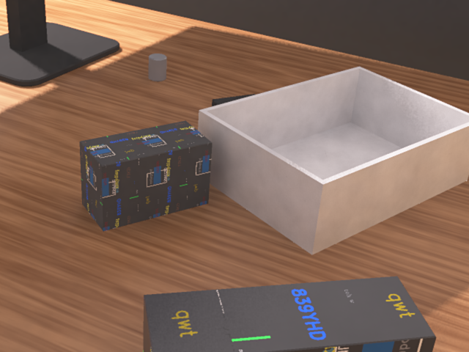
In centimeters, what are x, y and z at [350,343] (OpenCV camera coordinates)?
(7.8, 11.2, 47.2)

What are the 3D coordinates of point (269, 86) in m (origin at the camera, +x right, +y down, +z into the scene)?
(0.051, -0.133, 1.041)

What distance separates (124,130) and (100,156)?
0.219 meters

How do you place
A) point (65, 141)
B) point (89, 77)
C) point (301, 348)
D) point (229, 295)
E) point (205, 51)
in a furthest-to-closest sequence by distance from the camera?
point (205, 51), point (89, 77), point (65, 141), point (229, 295), point (301, 348)

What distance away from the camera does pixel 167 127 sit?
732 millimetres

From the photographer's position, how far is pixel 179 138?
712 millimetres

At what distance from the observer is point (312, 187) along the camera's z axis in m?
0.653

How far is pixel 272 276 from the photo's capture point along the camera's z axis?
0.646 metres

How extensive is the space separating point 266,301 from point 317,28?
937 mm

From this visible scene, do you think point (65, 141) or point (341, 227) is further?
point (65, 141)

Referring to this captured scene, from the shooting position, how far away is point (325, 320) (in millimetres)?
490

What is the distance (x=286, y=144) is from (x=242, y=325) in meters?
0.424

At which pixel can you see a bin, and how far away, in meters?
[330, 145], 0.880 meters

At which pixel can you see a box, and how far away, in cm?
(144,174), 68.3 cm

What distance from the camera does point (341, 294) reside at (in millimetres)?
517

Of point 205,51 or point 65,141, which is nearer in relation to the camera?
point 65,141

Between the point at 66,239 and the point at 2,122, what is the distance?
0.894 feet

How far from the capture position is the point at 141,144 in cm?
69.5

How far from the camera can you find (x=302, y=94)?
854 mm
